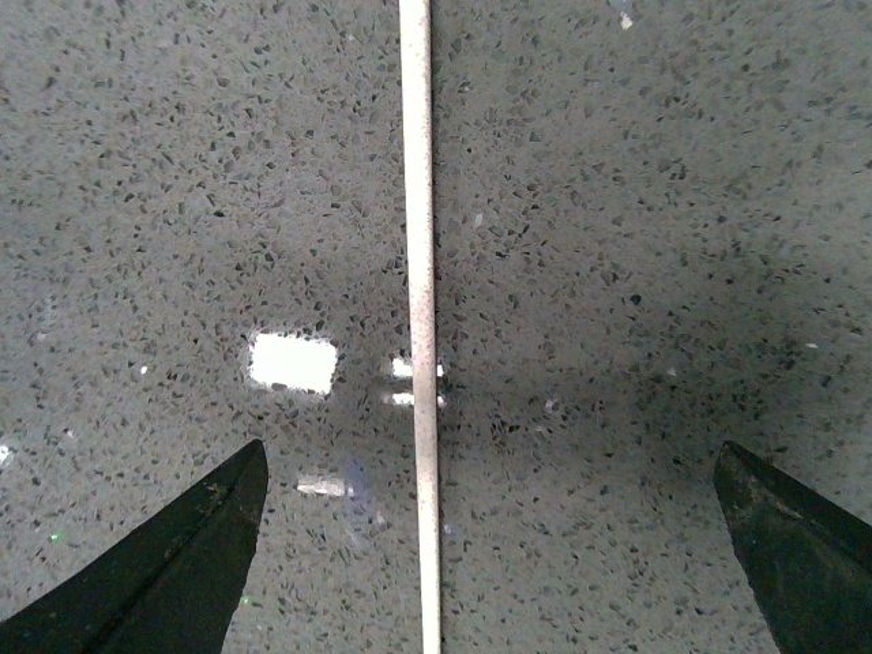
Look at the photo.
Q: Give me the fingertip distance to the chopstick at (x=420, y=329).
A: I'd put it at 0.050 meters.
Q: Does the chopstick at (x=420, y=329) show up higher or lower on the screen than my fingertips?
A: The chopstick at (x=420, y=329) is higher in the photo.
